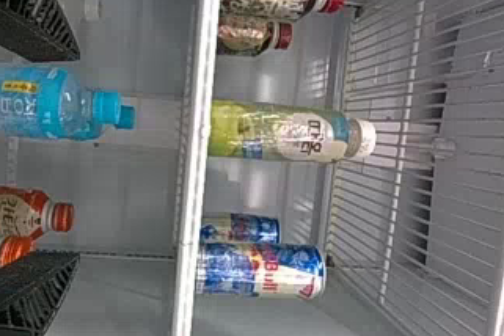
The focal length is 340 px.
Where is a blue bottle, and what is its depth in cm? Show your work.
Location: (14, 101)
Edge pixels: (16, 136), (21, 67)
Size in pixels = √((21 − 16)² + (136 − 67)²) = 69 px
True size ≈ 6.0 cm
Distance = focal length × true size / size in pixels = 340 × 6.0 / 69 = 29.6 cm
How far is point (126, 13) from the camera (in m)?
0.574
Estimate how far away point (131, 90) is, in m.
0.593
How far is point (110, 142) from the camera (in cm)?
59.3
